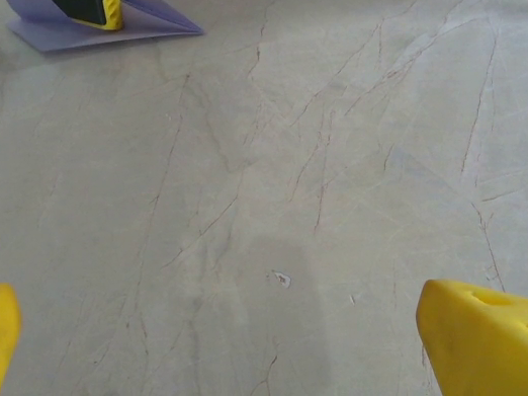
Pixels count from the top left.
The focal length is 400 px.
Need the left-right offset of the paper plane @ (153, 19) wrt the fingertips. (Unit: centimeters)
4.9 to the left
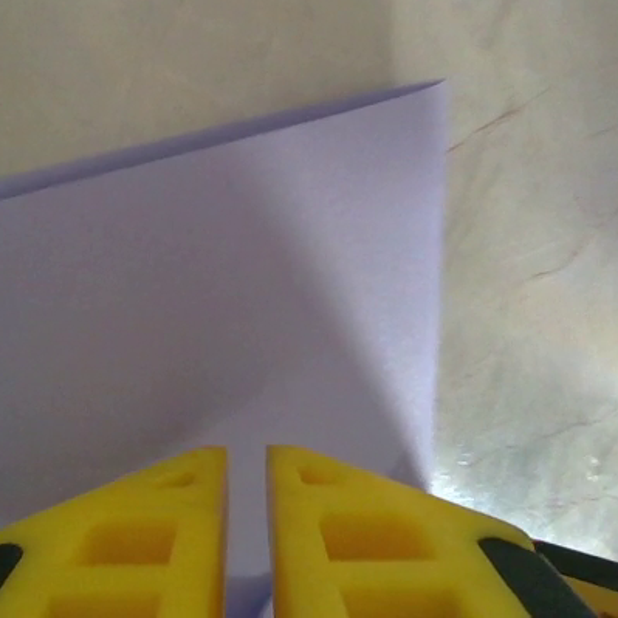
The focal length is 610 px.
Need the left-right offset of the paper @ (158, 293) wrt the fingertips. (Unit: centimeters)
1.3 to the left
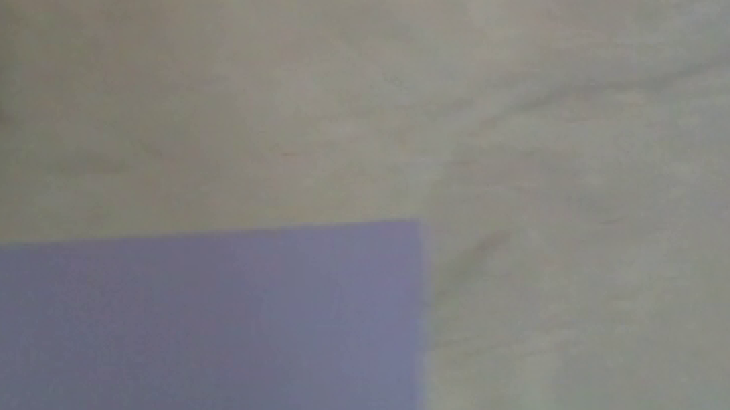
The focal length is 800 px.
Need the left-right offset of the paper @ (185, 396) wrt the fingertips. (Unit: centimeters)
5.3 to the left
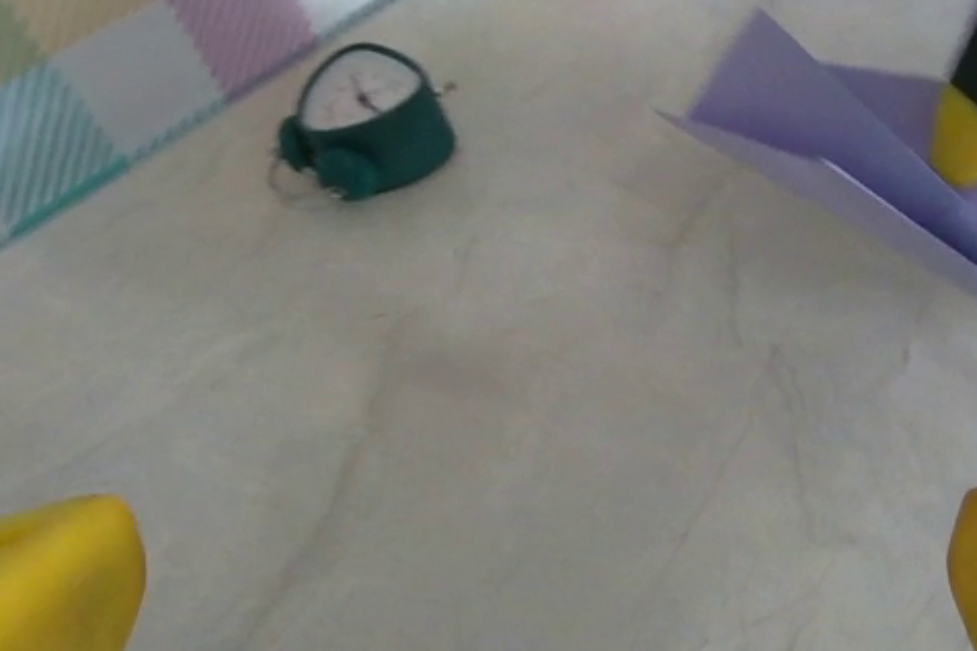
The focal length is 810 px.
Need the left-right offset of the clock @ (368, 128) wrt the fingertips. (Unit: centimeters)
9.3 to the left
